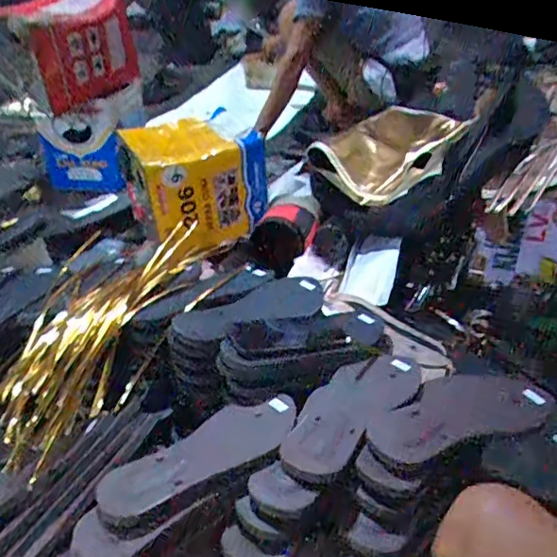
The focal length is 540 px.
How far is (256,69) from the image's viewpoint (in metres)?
2.52

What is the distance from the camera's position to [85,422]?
668mm

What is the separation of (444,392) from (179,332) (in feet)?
1.13

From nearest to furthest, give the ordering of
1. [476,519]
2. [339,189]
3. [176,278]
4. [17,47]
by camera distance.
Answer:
[476,519] < [176,278] < [339,189] < [17,47]

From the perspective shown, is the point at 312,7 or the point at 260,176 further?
the point at 312,7

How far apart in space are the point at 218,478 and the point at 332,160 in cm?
76.9

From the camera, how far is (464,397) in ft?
2.17

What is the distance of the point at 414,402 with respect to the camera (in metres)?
0.62

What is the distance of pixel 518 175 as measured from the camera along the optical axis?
0.84 m

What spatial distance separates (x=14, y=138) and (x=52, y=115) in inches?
5.48

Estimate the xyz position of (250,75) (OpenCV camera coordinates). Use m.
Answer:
(-0.136, -0.992, 2.652)

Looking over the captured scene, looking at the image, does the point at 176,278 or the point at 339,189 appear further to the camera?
the point at 339,189

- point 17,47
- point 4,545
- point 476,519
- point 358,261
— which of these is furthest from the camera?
point 17,47

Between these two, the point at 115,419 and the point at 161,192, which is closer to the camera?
the point at 115,419

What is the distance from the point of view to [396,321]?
92.6cm

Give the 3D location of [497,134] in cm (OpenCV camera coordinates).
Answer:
(31.9, -21.0, 79.0)

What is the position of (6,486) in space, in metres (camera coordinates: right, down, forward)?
(-0.330, 0.252, 0.656)

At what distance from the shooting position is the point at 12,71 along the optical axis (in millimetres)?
1343

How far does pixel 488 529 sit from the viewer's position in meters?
0.50

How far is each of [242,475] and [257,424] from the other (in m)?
0.08

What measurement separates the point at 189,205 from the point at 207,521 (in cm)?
72.5

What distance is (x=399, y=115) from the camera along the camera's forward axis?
5.149 feet

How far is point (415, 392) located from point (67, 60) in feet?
3.90
